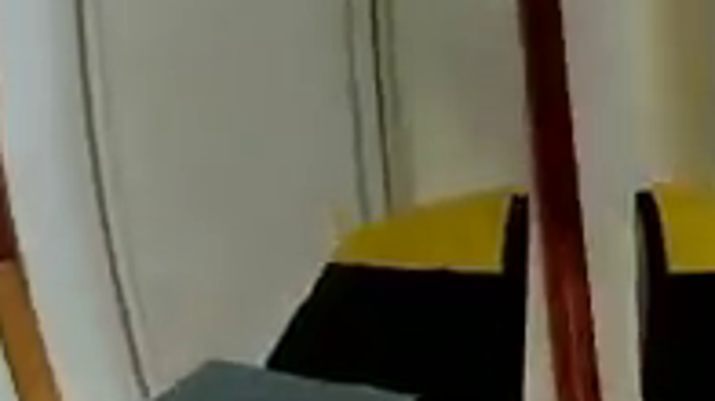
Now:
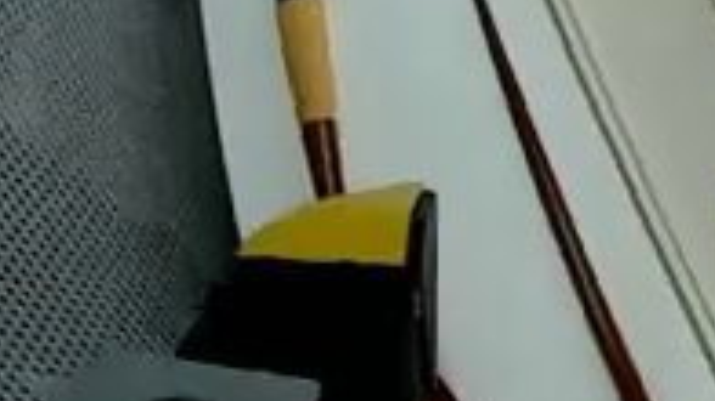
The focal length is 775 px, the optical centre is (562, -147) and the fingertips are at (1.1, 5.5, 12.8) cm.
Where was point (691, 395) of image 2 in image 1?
[66, 222]
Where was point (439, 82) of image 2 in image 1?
out of view
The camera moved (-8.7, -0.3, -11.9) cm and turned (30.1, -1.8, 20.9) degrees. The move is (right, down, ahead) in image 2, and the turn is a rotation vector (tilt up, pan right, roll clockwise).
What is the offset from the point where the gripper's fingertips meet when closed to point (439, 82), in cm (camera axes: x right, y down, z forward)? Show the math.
In image 1: out of view, so can't triangulate
Estimated depth ≈ 23.6 cm
Right of the camera ≈ -3.9 cm
Down from the camera ≈ 7.3 cm
From the fingertips = (right, down, depth) - fingertips = (-3.9, 7.3, 23.6) - (1.1, 5.5, 12.8) = (-5.0, 1.8, 10.8) cm
Is that point where the fingertips would close? no
